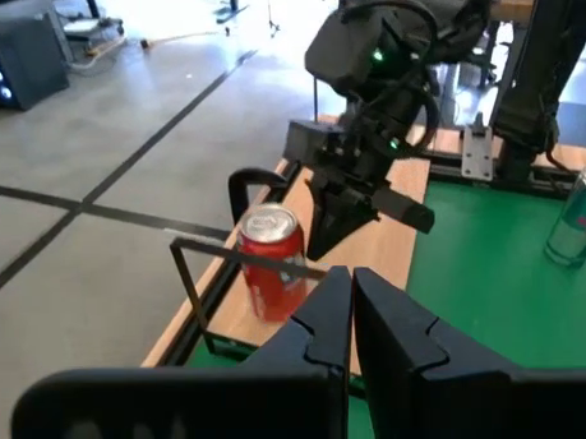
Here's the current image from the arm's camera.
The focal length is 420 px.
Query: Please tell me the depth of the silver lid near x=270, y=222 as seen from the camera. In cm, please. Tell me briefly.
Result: That's 39.8 cm.
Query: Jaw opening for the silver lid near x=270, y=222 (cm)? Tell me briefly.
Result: Something like 5.3 cm.
